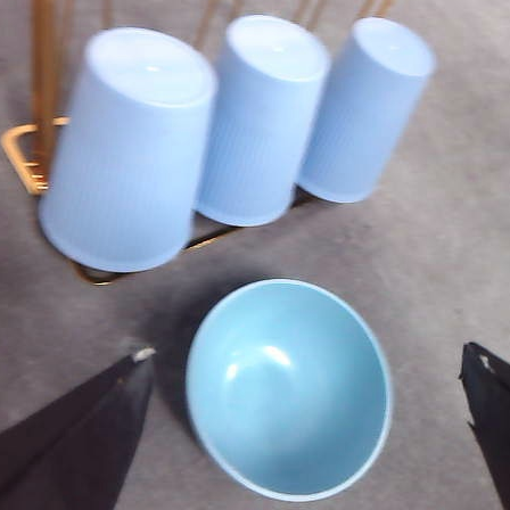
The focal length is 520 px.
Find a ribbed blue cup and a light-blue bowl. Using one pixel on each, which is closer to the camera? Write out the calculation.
Ribbed blue cup: at (115, 208), depth ≈ 26.1 cm
Light-blue bowl: at (288, 379), depth ≈ 33.3 cm
Compare the depths: 26.1 < 33.3
Answer: ribbed blue cup
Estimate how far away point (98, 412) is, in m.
0.096
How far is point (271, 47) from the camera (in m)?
0.278
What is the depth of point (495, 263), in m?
0.489
